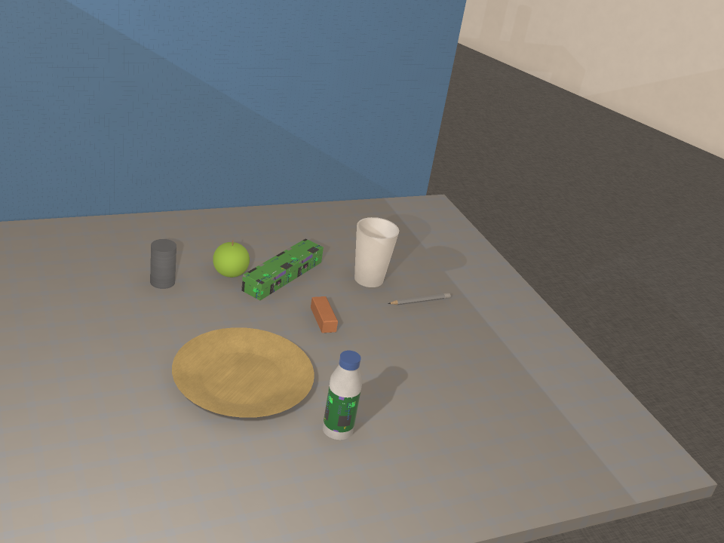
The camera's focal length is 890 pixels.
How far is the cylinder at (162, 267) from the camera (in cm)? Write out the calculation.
Actual size: about 8.7 cm
Edges: (162, 288), (164, 239)
Size in pixels = sqrt((164 - 162)^2 + (288 - 239)^2) = 49 px
Distance = focal length * actual size / size in pixels = 890 * 8.7 / 49 = 158.0 cm
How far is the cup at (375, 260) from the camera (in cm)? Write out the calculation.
Actual size: about 13.0 cm
Edges: (374, 286), (378, 218)
Size in pixels = sqrt((378 - 374)^2 + (286 - 218)^2) = 68 px
Distance = focal length * actual size / size in pixels = 890 * 13.0 / 68 = 170.1 cm
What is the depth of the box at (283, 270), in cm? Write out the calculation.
Actual size: about 5.3 cm
Edges: (275, 257), (289, 281)
Size in pixels = sqrt((289 - 275)^2 + (281 - 257)^2) = 28 px
Distance = focal length * actual size / size in pixels = 890 * 5.3 / 28 = 168.5 cm
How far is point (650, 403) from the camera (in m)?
2.551
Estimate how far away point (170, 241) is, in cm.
156.9
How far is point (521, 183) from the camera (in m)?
3.690
